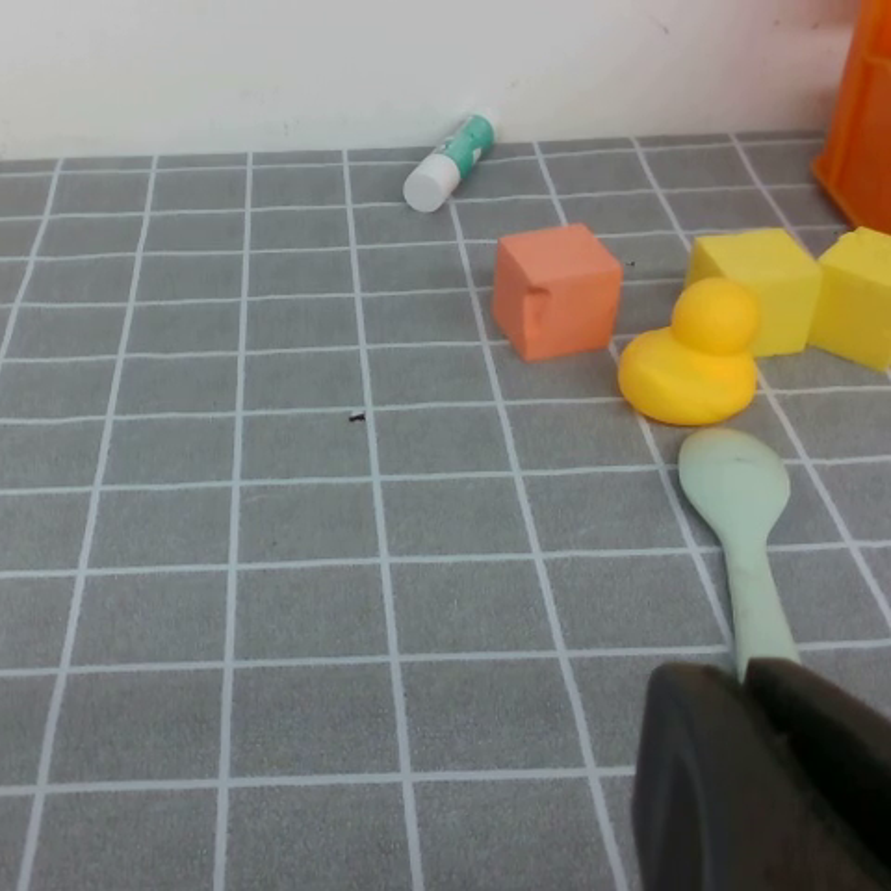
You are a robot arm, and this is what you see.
Sliding the camera sideways to centre the yellow duck, which way should it move, right or left?
right
To set a sponge in the same half of the image as the yellow duck, should the robot put it in the right or left half?
right
